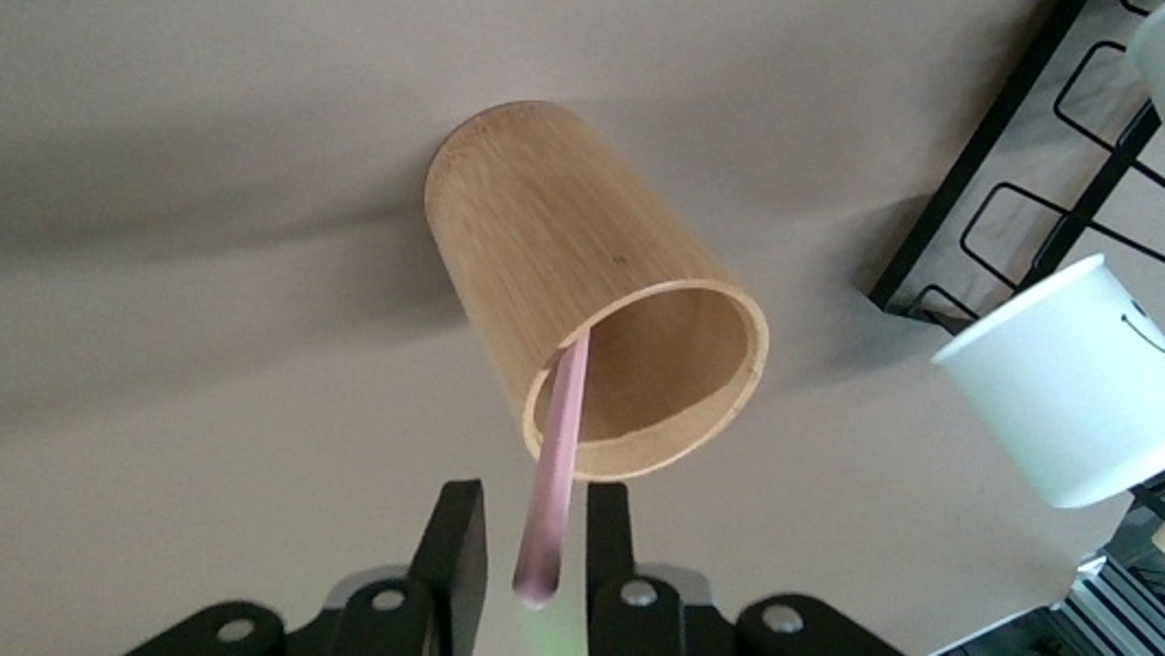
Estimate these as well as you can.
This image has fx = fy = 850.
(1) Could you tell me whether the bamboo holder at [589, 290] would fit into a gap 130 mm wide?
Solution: Yes.
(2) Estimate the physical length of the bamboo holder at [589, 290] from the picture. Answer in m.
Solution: 0.145 m.
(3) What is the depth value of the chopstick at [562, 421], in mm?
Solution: 195 mm.
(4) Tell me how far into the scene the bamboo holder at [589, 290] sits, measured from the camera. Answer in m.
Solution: 0.236 m.
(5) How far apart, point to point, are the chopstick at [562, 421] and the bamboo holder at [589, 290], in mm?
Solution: 49 mm.
